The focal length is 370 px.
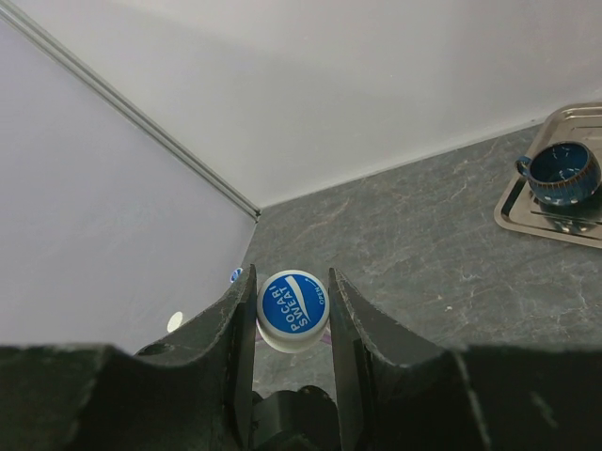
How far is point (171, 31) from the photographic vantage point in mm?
739

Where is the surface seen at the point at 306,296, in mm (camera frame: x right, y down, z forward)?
(3, 26, 139)

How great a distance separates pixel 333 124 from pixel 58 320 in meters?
0.723

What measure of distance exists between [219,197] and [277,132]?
326 millimetres

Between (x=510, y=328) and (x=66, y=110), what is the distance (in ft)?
3.240

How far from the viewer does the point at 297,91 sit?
78.0 cm

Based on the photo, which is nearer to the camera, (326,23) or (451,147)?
(326,23)

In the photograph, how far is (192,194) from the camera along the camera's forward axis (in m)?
1.053

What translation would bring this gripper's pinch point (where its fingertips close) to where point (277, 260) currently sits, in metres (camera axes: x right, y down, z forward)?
(-0.053, 0.067, 0.789)

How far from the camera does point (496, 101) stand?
0.677 meters

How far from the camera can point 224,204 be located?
3.716 feet

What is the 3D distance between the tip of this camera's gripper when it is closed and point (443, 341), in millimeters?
478

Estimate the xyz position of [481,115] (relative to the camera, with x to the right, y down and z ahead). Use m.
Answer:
(0.353, -0.216, 0.708)

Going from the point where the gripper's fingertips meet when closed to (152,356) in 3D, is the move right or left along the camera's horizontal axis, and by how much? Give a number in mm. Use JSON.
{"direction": "left", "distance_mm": 25}

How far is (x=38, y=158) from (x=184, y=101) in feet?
1.123

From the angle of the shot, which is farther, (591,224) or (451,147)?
(451,147)

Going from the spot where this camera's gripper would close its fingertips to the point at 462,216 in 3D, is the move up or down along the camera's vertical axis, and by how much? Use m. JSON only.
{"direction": "up", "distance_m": 0.038}

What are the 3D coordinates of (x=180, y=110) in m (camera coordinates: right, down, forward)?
(-0.300, -0.291, 0.919)

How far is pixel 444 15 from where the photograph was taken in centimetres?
58.2

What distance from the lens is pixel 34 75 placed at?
2.652ft

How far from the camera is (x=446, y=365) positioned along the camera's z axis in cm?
3.5

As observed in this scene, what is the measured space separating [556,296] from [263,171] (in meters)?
0.745

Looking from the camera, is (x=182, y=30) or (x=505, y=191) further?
(x=182, y=30)

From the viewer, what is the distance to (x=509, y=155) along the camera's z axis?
65.8 cm

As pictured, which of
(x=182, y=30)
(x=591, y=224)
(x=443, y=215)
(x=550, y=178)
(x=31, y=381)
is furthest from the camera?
(x=182, y=30)

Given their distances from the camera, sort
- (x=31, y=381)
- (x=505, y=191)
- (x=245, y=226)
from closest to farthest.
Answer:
(x=31, y=381) → (x=505, y=191) → (x=245, y=226)

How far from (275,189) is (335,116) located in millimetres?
346
